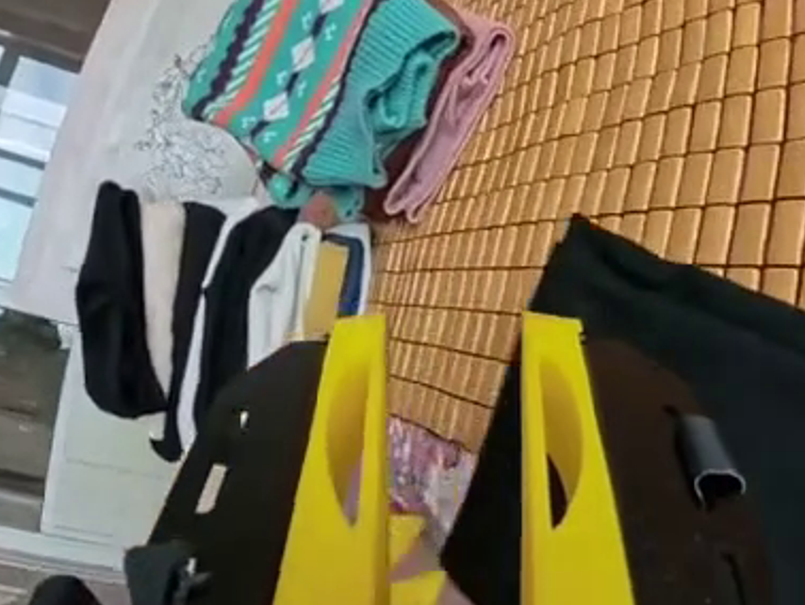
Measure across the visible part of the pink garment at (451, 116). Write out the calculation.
Real size ≈ 26.5 cm
Opposite edges: (411, 220), (488, 21)
Apparent size = √((488 - 411)² + (220 - 21)²) = 213 px
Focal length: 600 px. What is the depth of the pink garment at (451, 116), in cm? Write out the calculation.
Distance from the camera = focal length · real size / apparent size = 600 · 26.5 / 213 = 74.6 cm
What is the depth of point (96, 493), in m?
1.389
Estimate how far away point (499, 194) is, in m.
0.619
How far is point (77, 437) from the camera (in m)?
1.354
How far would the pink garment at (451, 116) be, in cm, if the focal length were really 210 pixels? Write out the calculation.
Distance from the camera = focal length · real size / apparent size = 210 · 26.5 / 213 = 26.1 cm
